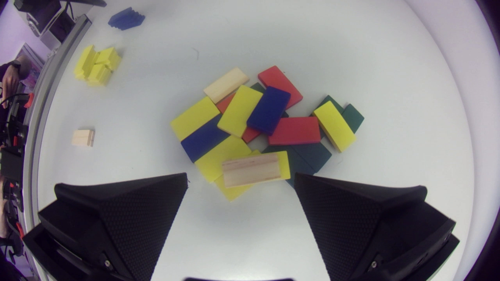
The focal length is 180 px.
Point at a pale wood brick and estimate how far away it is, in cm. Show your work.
Position in the image: (252, 169)
Endpoints: (223, 174), (279, 165)
Apparent size = sqrt((279 - 223)**2 + (174 - 165)**2) = 57 px
Actual size ~ 4.0 cm
Distance = focal length * actual size / apparent size = 180 * 4.0 / 57 = 12.6 cm
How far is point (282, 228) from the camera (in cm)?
12.4
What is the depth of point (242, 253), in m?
0.12
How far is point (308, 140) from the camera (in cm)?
13.3
